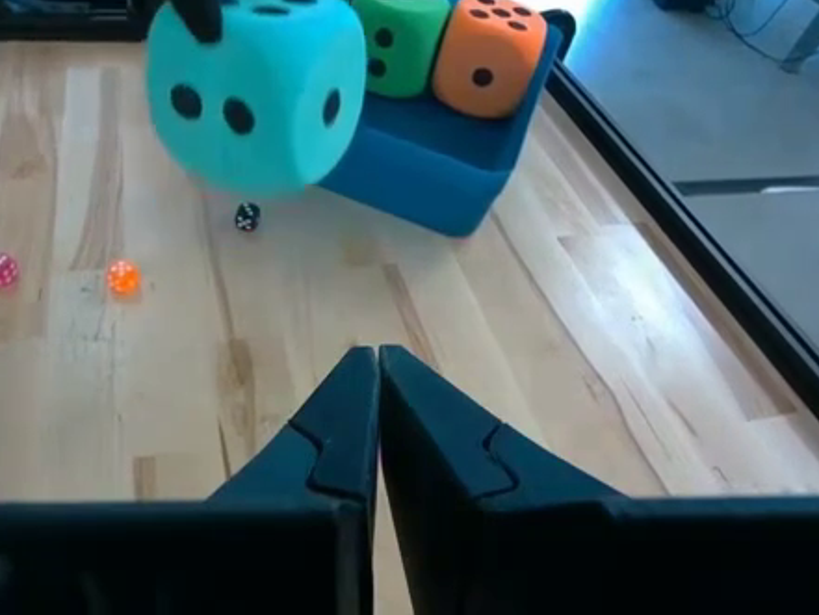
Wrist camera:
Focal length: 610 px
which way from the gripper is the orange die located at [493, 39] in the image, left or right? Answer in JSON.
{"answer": "right"}
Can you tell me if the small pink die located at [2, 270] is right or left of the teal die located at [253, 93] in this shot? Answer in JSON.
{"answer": "left"}
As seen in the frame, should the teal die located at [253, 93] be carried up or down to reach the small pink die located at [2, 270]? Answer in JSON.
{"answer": "down"}
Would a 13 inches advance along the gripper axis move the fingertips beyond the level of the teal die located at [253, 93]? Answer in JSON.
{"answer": true}
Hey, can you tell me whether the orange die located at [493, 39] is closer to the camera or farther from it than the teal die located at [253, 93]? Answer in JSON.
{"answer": "farther"}
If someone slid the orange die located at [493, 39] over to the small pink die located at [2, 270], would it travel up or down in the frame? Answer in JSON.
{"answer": "down"}
